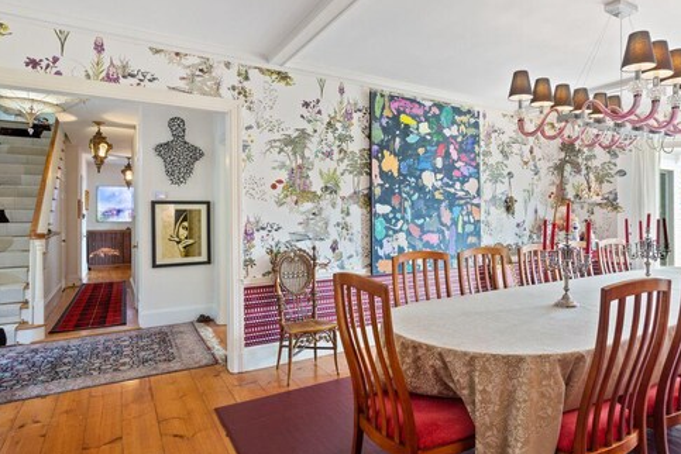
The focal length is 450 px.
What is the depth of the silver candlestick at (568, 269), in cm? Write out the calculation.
Edges: (565, 232), (562, 309)
Real span ≈ 40.1 cm
Apparent span = √((565 - 562)² + (309 - 232)²) = 77 px
Distance = focal length · real span / apparent span = 450 · 40.1 / 77 = 234.4 cm
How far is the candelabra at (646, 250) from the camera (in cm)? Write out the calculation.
Edges: (648, 227), (648, 276)
Real span ≈ 33.2 cm
Apparent span = 276 - 227 = 49 px
Distance = focal length · real span / apparent span = 450 · 33.2 / 49 = 304.9 cm
